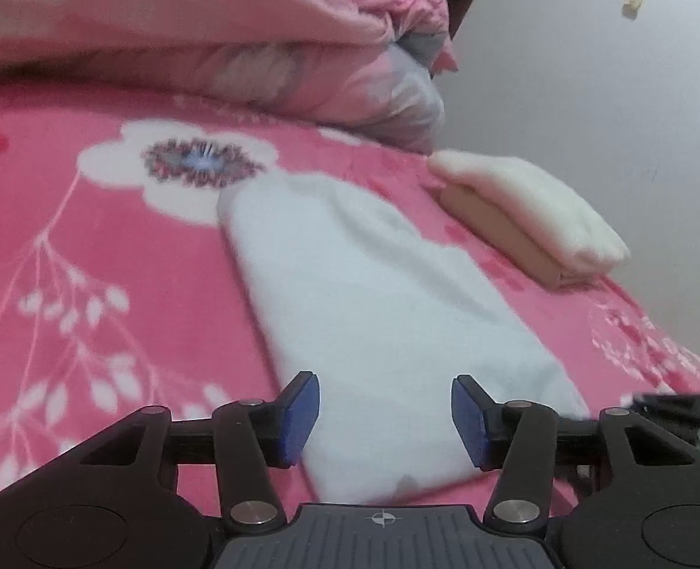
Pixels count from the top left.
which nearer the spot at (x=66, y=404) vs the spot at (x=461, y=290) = the spot at (x=66, y=404)
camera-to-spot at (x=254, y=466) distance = 80mm
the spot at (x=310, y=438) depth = 200mm
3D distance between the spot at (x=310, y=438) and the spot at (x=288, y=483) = 26mm
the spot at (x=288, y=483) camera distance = 180mm
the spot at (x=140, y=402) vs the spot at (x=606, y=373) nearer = the spot at (x=140, y=402)
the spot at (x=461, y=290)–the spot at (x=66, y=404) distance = 284mm
